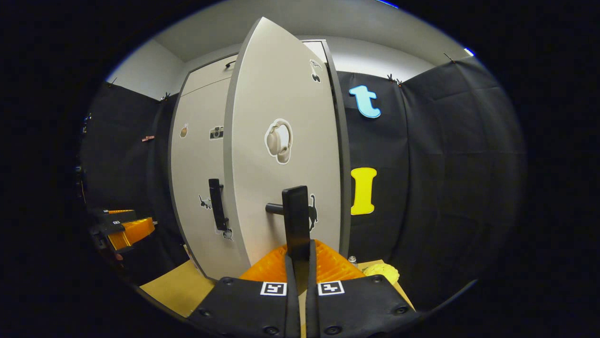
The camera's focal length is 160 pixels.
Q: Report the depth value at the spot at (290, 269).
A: 3.4 in
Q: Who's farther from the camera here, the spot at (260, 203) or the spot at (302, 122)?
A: the spot at (302, 122)
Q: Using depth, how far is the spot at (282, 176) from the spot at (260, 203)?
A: 1.5 in
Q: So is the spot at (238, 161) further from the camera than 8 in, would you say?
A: no
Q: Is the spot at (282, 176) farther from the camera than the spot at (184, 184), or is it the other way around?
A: the spot at (184, 184)
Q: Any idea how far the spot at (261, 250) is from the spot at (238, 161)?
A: 3.4 in
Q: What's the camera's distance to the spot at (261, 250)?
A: 4.4 in
